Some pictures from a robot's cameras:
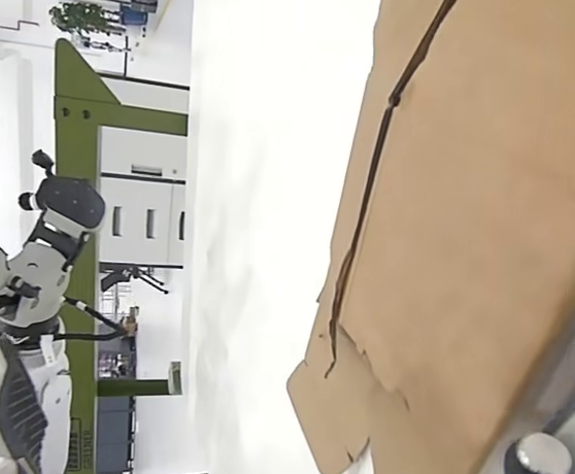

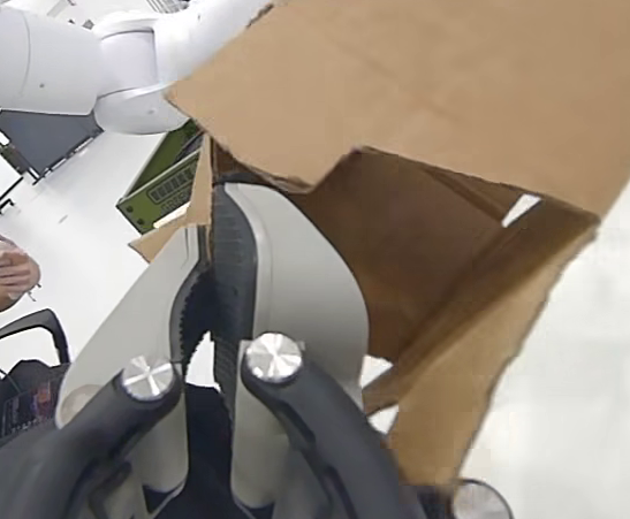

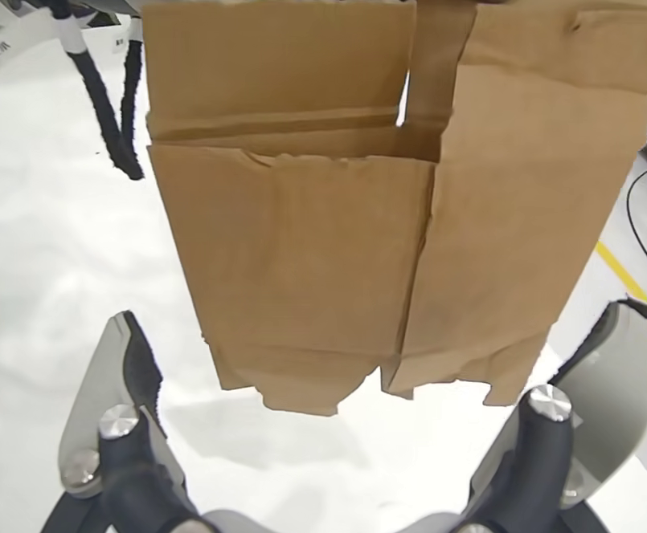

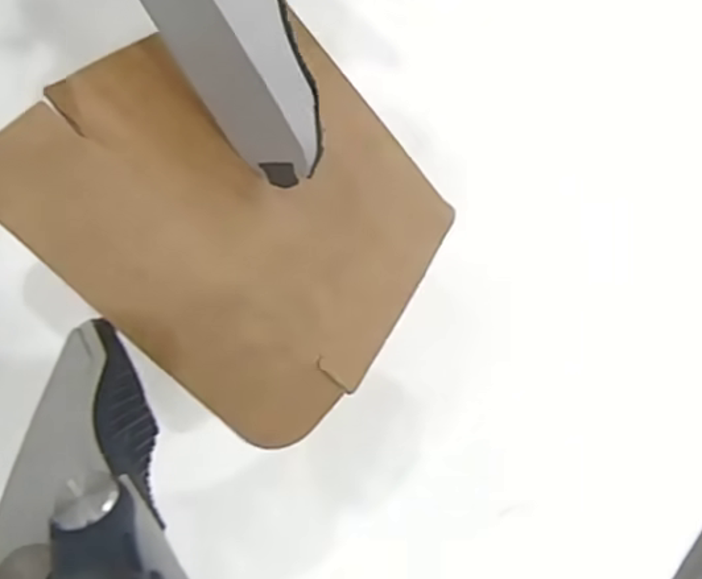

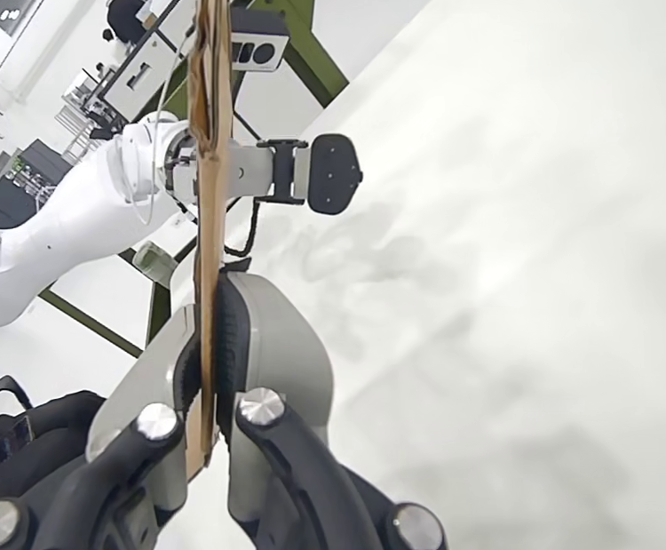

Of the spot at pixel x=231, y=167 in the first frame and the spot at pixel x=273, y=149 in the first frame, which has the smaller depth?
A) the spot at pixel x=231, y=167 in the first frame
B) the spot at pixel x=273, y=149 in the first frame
B
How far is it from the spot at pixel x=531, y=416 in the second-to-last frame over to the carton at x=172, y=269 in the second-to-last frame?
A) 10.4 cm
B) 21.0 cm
B
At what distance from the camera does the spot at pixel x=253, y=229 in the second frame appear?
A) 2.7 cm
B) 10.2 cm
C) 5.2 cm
B
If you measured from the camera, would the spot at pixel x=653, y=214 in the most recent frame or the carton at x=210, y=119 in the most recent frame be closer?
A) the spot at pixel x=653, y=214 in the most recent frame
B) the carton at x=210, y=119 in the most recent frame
B
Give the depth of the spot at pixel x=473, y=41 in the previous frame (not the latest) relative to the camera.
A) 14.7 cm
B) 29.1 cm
B
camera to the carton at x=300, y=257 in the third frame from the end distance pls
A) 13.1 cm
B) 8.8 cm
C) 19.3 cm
A
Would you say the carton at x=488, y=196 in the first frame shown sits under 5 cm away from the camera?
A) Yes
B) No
B
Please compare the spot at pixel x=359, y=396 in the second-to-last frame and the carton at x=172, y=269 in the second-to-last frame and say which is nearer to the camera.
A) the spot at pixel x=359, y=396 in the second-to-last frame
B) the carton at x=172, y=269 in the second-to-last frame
B
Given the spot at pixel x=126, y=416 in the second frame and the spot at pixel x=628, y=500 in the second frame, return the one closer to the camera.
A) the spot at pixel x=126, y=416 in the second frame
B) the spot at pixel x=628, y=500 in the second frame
A
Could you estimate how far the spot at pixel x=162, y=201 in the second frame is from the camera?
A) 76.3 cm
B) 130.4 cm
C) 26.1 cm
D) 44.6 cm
A
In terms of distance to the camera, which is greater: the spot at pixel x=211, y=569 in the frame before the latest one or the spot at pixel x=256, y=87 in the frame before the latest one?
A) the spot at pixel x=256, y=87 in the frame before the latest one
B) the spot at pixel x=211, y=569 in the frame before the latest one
B
